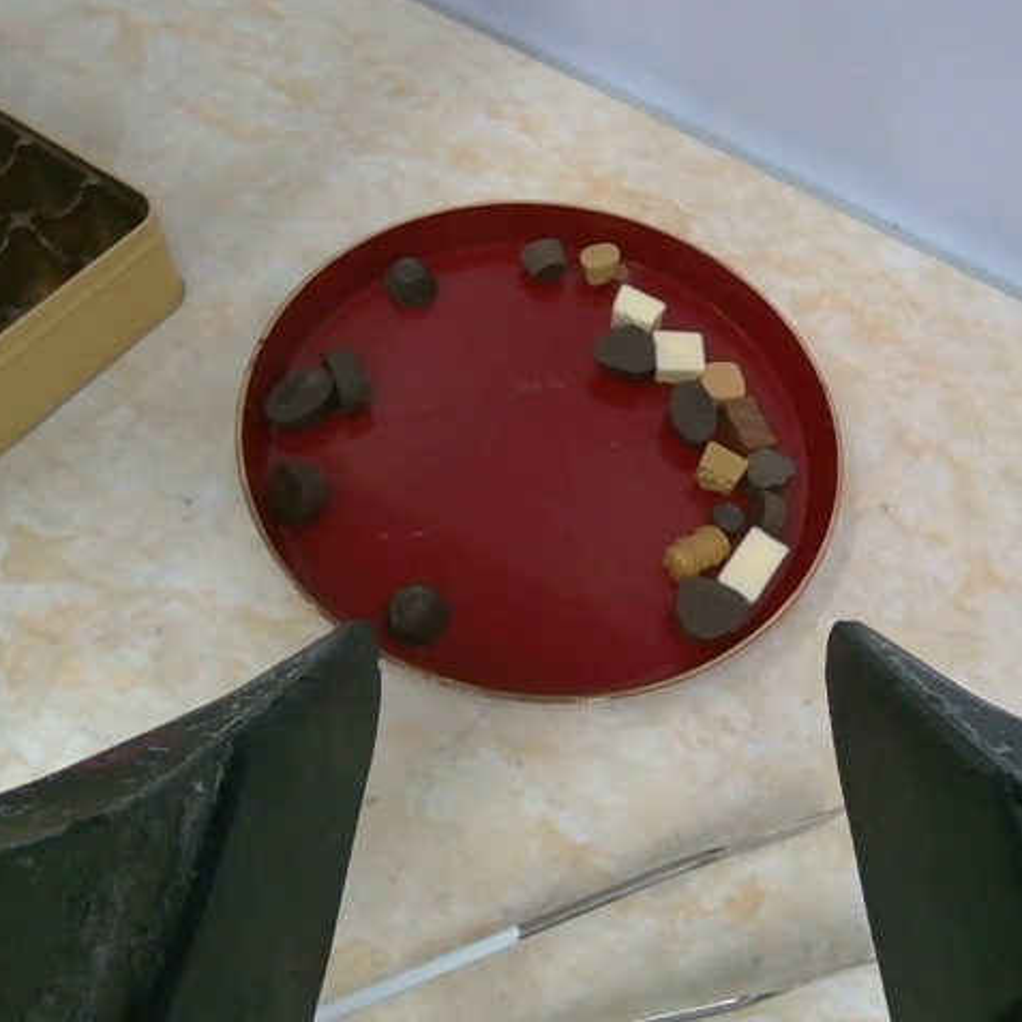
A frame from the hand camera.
[request] distance from the chocolate at (712, 609) to the red plate at (517, 496)?
A: 41 millimeters
B: 115 millimeters
C: 68 millimeters
[reply] B
[request] Would you say the red plate at (517, 496) is wider than 200 millimeters?
A: Yes
B: No
[reply] A
